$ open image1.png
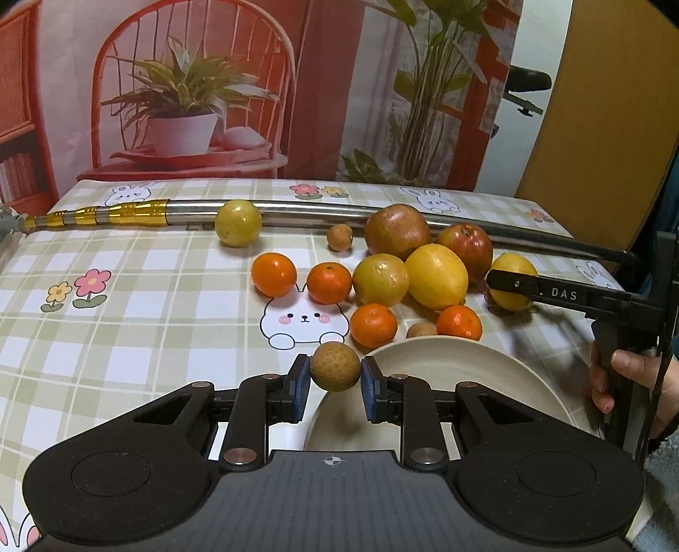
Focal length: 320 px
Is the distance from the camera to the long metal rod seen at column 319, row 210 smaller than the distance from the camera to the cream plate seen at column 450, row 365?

no

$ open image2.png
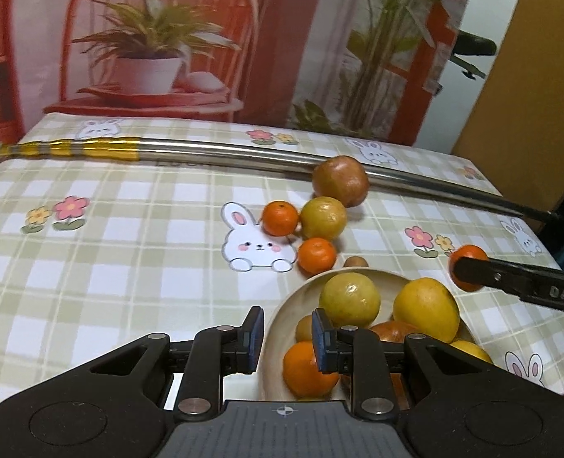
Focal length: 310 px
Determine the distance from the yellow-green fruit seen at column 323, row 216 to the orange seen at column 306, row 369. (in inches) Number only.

5.7

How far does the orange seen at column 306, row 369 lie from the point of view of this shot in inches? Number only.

6.8

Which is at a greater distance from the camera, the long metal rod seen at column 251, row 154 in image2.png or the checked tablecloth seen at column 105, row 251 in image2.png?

long metal rod

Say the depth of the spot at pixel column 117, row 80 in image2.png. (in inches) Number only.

19.9

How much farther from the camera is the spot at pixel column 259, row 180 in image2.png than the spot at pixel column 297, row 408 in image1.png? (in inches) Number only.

10.2

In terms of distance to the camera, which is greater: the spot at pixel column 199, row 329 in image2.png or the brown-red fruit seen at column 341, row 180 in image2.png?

brown-red fruit seen at column 341, row 180 in image2.png

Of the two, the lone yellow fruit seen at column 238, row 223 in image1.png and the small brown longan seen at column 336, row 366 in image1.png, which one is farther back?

lone yellow fruit

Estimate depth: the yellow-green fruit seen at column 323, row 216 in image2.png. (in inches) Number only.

11.0

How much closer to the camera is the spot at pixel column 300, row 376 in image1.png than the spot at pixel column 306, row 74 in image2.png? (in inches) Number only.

19.2

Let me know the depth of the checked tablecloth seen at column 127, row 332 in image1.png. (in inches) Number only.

7.8

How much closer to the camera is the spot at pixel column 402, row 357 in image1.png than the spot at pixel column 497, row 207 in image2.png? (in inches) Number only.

9.6

